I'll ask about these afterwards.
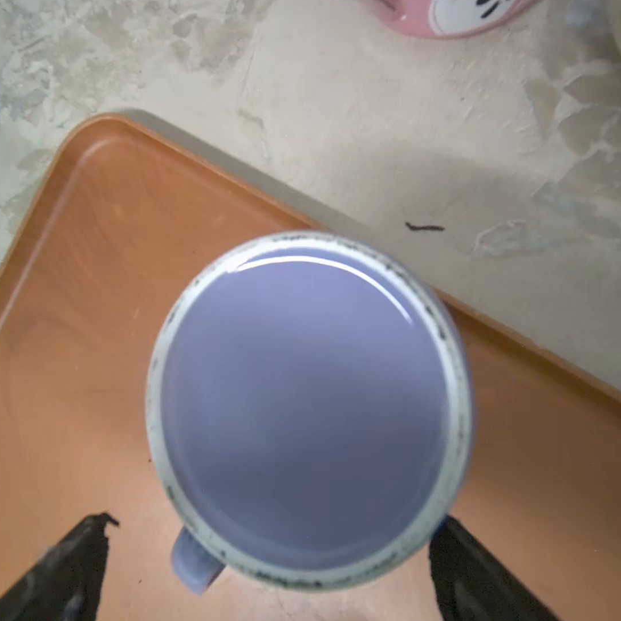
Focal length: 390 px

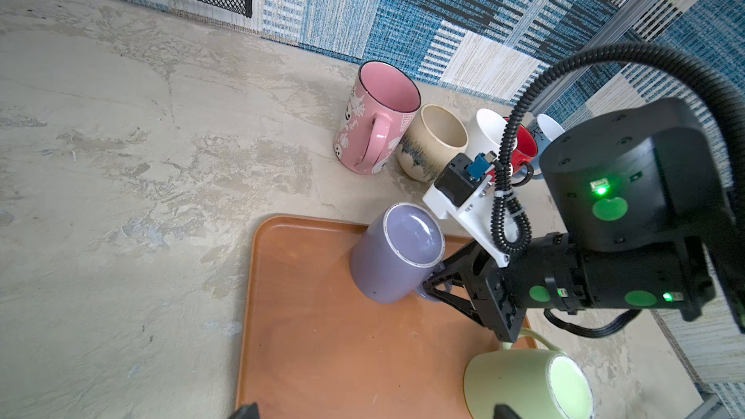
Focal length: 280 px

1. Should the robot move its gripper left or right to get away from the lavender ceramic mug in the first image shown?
left
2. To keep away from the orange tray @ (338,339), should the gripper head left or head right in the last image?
right
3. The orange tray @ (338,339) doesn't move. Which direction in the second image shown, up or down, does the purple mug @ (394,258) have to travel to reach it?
down
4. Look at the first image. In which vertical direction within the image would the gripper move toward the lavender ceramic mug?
up
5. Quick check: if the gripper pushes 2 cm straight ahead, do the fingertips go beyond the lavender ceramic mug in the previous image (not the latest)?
yes
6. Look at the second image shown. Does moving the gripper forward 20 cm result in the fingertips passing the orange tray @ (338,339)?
yes
